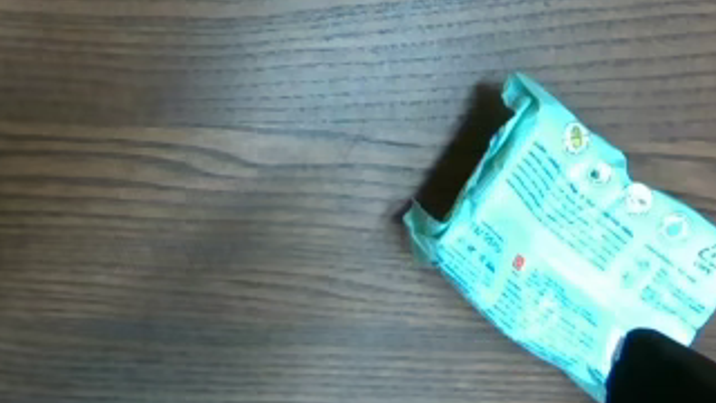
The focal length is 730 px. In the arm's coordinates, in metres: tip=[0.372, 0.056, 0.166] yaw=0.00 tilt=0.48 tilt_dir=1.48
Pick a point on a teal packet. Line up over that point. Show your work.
Teal packet: at (578, 254)
Spot straight below the gripper: (234, 207)
Error right in the image ≈ 0.119 m
Error up in the image ≈ -0.012 m
Image right, in the arm's axes = (cos(yaw), sin(yaw)) = (cos(0.00), sin(0.00)) = (1.000, 0.000)
Image up, in the arm's axes = (-sin(yaw), cos(yaw)) = (0.000, 1.000)
Move = error right × image right + error up × image up = 0.119 × (1.000, 0.000) + (-0.012) × (0.000, 1.000) = (0.119, -0.012) m
Goal = tip + move = (0.372, 0.056) + (0.119, -0.012) = (0.491, 0.044) m
Length of the move = √(0.119² + (-0.012)²) = 0.120 m
Lined up already (within 0.02 m)? 0.120 ≥ 0.02, so no
